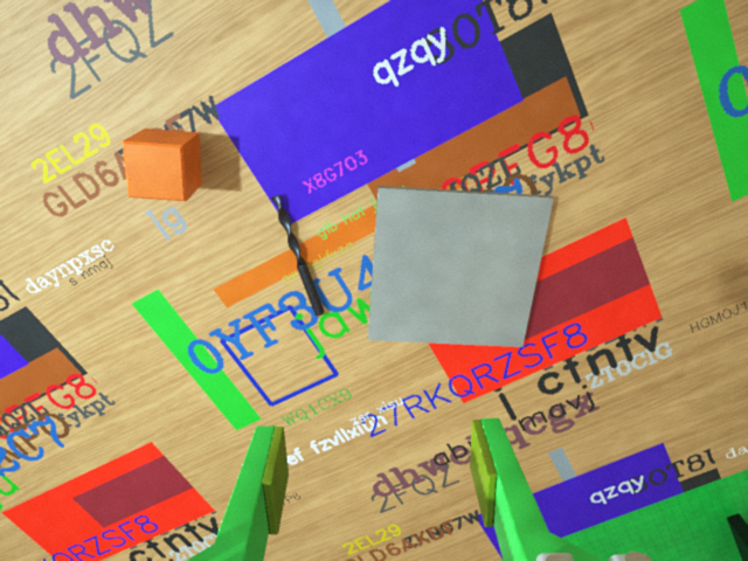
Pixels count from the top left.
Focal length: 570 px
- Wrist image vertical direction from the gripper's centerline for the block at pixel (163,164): up
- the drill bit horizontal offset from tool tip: left: 4.5 centimeters
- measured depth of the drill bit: 36.4 centimeters
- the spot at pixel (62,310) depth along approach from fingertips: 22.1 centimeters
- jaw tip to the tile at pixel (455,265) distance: 22.4 centimeters
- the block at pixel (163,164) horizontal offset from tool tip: left: 11.1 centimeters
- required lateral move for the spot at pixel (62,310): left
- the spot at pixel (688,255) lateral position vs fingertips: right: 20.8 centimeters
